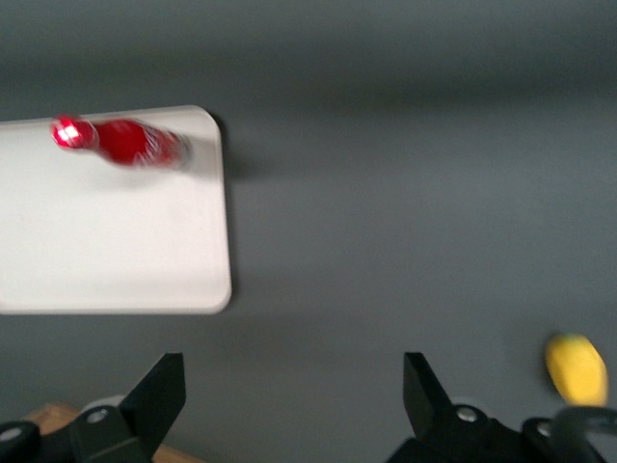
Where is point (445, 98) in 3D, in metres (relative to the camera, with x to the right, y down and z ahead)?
(0.158, -0.159, 0.440)

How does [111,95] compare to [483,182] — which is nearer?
[483,182]

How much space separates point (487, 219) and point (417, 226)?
3.26 inches

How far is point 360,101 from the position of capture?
45.2 cm

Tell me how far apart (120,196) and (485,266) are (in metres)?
0.481

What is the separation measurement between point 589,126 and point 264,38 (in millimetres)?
399

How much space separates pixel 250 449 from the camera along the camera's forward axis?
51.6cm

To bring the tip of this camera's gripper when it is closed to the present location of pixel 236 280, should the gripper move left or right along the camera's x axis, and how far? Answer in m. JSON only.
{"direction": "left", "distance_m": 0.091}

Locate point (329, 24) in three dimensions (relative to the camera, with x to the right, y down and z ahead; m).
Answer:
(0.020, -0.251, 0.447)

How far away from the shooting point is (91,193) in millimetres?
502

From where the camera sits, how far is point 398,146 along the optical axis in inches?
17.78

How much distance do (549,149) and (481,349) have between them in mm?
257

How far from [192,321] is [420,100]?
16.15 inches

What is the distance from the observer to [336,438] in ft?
1.636

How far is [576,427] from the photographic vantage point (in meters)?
0.107

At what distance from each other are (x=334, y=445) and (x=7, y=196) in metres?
0.570

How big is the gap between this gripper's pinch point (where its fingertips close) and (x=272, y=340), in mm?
356

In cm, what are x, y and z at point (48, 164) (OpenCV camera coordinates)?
(-36.3, -9.3, 50.5)

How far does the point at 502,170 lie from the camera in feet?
1.446

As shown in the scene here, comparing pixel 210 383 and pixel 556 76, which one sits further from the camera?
pixel 210 383

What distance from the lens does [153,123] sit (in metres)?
0.482

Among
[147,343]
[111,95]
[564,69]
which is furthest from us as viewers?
[147,343]

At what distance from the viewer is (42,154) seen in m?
0.505

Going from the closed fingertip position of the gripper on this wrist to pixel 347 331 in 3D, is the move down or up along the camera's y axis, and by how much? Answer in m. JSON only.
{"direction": "down", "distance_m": 0.076}

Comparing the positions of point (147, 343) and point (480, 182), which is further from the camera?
point (147, 343)

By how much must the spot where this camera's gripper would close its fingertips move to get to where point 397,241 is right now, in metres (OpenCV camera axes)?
(0.115, -0.041, 0.308)

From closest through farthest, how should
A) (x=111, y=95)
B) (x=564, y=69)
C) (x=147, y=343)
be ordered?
(x=564, y=69), (x=111, y=95), (x=147, y=343)
